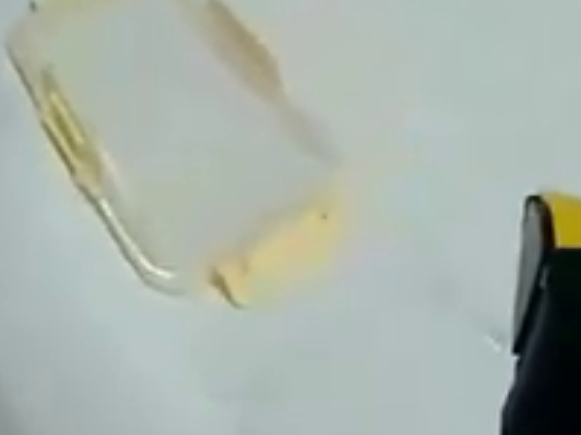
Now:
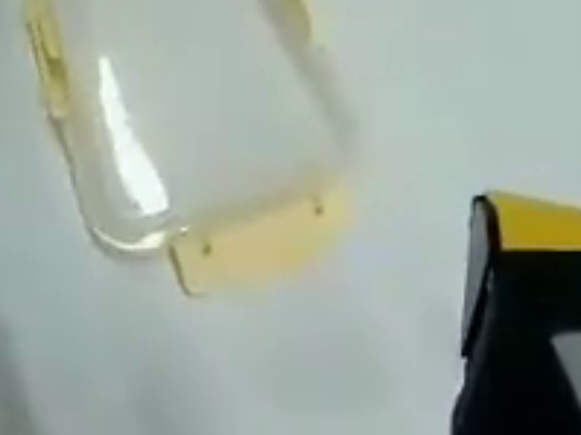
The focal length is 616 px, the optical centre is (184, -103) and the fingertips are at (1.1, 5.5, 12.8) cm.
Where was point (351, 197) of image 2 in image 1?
[351, 202]
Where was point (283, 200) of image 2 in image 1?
[294, 215]
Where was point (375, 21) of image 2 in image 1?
[332, 64]
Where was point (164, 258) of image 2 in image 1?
[211, 284]
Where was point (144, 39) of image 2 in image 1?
[140, 115]
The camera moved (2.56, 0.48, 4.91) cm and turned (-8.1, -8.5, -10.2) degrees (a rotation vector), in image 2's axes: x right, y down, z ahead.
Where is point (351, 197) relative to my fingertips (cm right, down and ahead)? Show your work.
Match in image 1: (351, 202)
Lens distortion: too large to triangulate
Estimated depth ≈ 20.4 cm
Right of the camera ≈ 6.2 cm
Down from the camera ≈ 11.1 cm
From the fingertips = (right, down, depth) - fingertips = (6.2, 11.1, 20.4) - (1.1, 5.5, 12.8) = (5.1, 5.6, 7.6) cm
Would closing now pinch that exact spot? no
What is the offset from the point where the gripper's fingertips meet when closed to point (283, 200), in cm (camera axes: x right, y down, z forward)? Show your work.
Match in image 1: (294, 215)
Lens distortion: too large to triangulate
Estimated depth ≈ 20.3 cm
Right of the camera ≈ 3.6 cm
Down from the camera ≈ 11.0 cm
From the fingertips = (right, down, depth) - fingertips = (3.6, 11.0, 20.3) - (1.1, 5.5, 12.8) = (2.5, 5.5, 7.5) cm
Would closing now pinch that exact spot? no
